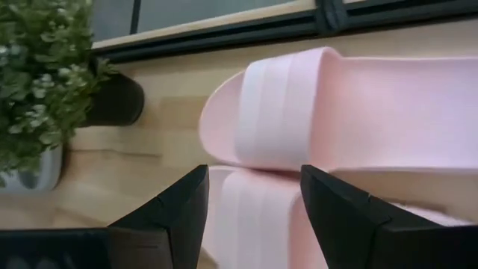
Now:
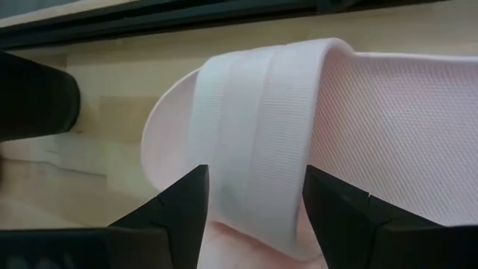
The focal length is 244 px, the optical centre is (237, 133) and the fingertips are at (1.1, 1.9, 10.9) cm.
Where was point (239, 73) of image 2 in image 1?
[271, 71]
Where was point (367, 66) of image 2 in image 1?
[349, 65]
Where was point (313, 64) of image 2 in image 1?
[315, 63]
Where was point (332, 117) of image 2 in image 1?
[330, 100]
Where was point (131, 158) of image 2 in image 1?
[184, 141]
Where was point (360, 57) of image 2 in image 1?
[345, 60]
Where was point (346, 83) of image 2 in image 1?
[337, 76]
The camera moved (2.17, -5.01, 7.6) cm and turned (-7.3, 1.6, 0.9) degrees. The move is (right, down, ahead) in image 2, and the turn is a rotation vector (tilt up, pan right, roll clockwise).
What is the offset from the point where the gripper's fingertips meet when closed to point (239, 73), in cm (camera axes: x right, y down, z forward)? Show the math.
In image 1: (271, 71)
Lens distortion: small
Without the rotation = (271, 71) rotated by (7.3, -1.6, -0.9) degrees = (264, 36)
Parallax in y = 36 - 73 = -37 px
Pixels from centre = 36 - 133 = -97 px
Depth = (focal length × move down - pixels from centre × move ahead) / parallax = (244 × (-5.01) - (-97) × 7.6) / (-37) = (-1222.44 - (-737.2)) / (-37) = -485.24 / (-37) = 13.1 cm
Right of the camera = (x - centre x) × depth / focal length = (239 - 237) × 13.1 / 244 = 0.1 cm
Down from the camera = (y - centre y) × depth / focal length = (73 - 133) × 13.1 / 244 = -3.2 cm
From the fingertips = (right, down, depth) - fingertips = (0.1, -3.2, 13.1) - (1.1, 1.9, 10.9) = (-1.0, -5.1, 2.2) cm
Between the fingers? no
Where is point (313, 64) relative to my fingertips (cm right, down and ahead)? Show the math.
In image 1: (315, 63)
Lens distortion: small
Without the rotation = (315, 63) rotated by (7.3, -1.6, -0.9) degrees = (310, 27)
Parallax in y = 27 - 64 = -37 px
Pixels from centre = 27 - 133 = -106 px
Depth = (focal length × move down - pixels from centre × move ahead) / parallax = (244 × (-5.01) - (-106) × 7.6) / (-37) = (-1222.44 - (-805.6)) / (-37) = -416.84 / (-37) = 11.3 cm
Right of the camera = (x - centre x) × depth / focal length = (313 - 237) × 11.3 / 244 = 3.5 cm
Down from the camera = (y - centre y) × depth / focal length = (64 - 133) × 11.3 / 244 = -3.2 cm
From the fingertips = (right, down, depth) - fingertips = (3.5, -3.2, 11.3) - (1.1, 1.9, 10.9) = (2.4, -5.1, 0.4) cm
Between the fingers? no
